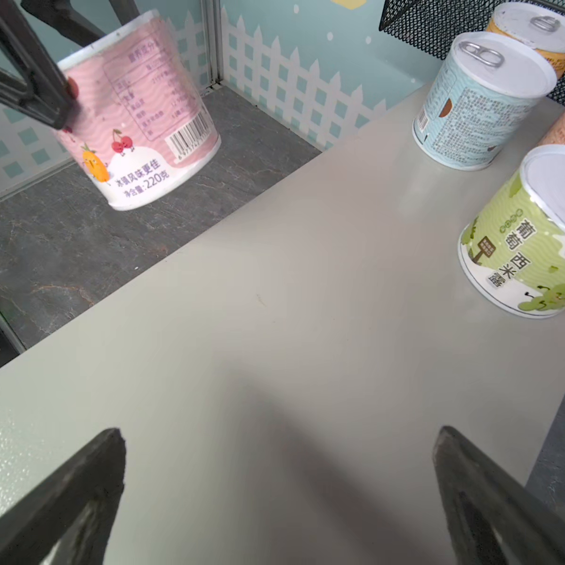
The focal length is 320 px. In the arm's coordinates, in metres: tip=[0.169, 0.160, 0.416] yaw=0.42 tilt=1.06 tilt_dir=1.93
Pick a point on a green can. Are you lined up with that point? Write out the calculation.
Green can: at (554, 234)
Going straight down, the gripper lands at: (262, 465)
Offset right in the image ≈ 0.138 m
Offset up in the image ≈ 0.088 m
Image right, in the arm's axes = (cos(yaw), sin(yaw)) = (cos(0.42), sin(0.42)) = (0.913, 0.408)
Image up, in the arm's axes = (-sin(yaw), cos(yaw)) = (-0.408, 0.913)
Move = offset right * image right + offset up * image up = 0.138 * (0.913, 0.408) + 0.088 * (-0.408, 0.913) = (0.090, 0.137) m
New position = tip + move = (0.169, 0.160) + (0.090, 0.137) = (0.259, 0.297) m
Distance to move = sqrt(0.090^2 + 0.137^2) = 0.164 m
Lined up (within 0.02 m)? 0.164 >= 0.02, so no
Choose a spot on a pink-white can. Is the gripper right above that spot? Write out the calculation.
Pink-white can: at (137, 112)
Going straight down, the gripper lands at: (262, 465)
Offset right in the image ≈ -0.065 m
Offset up in the image ≈ 0.127 m
Image right, in the arm's axes = (cos(yaw), sin(yaw)) = (cos(0.42), sin(0.42)) = (0.913, 0.408)
Image up, in the arm's axes = (-sin(yaw), cos(yaw)) = (-0.408, 0.913)
Move = offset right * image right + offset up * image up = -0.065 * (0.913, 0.408) + 0.127 * (-0.408, 0.913) = (-0.111, 0.089) m
New position = tip + move = (0.169, 0.160) + (-0.111, 0.089) = (0.058, 0.249) m
Distance to move = sqrt((-0.111)^2 + 0.089^2) = 0.142 m
Lined up (within 0.02 m)? 0.142 >= 0.02, so no
